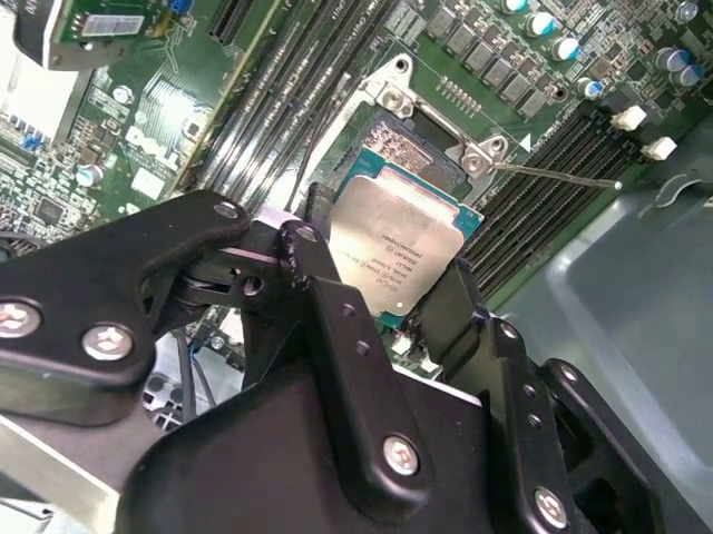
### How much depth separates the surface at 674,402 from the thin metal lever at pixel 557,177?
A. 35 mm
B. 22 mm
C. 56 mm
C.

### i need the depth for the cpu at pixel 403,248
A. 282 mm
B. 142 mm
B.

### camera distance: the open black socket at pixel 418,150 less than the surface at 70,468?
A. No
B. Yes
A.

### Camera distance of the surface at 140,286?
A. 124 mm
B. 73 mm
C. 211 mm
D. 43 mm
B.

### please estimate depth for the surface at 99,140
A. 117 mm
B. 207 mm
B.

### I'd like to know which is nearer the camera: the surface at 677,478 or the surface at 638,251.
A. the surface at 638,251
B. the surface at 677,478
B.

